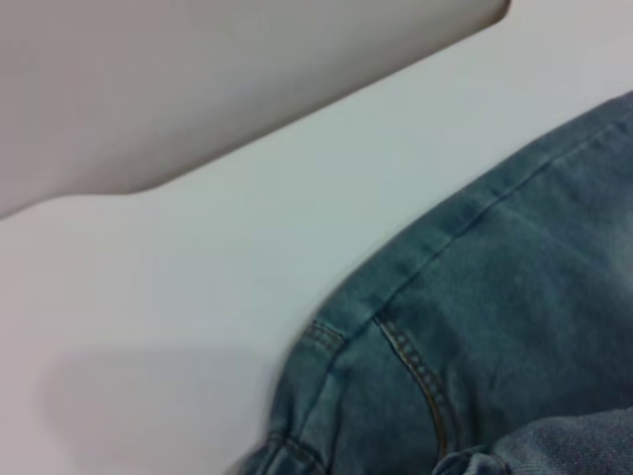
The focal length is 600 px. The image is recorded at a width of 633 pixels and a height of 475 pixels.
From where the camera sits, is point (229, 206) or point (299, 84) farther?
point (299, 84)

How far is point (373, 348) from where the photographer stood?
11.64 inches

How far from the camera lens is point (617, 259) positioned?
0.340 metres

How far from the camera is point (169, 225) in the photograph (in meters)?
0.321

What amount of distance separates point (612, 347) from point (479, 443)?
94 mm

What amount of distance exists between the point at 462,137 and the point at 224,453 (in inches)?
9.22

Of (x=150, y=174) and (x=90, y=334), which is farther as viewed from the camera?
(x=150, y=174)

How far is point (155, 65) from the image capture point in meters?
0.327

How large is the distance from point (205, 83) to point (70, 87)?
81 millimetres

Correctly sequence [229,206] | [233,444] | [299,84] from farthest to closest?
1. [299,84]
2. [229,206]
3. [233,444]

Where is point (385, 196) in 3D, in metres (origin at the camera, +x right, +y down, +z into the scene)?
(0.043, -0.025, 0.347)

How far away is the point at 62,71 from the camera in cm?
29.6

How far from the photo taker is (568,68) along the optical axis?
42.0 centimetres

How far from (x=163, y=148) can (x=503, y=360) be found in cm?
23.2

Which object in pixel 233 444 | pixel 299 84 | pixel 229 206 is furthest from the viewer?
pixel 299 84

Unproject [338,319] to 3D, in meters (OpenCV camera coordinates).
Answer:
(0.014, 0.040, 0.302)

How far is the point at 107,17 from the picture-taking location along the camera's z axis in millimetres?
289

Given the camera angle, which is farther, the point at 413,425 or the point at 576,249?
the point at 576,249

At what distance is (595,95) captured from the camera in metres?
0.410

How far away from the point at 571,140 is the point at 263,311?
0.227 m

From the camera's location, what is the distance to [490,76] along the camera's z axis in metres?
0.407

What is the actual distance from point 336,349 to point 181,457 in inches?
3.35

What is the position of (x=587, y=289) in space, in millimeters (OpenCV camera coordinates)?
(150, 26, 328)
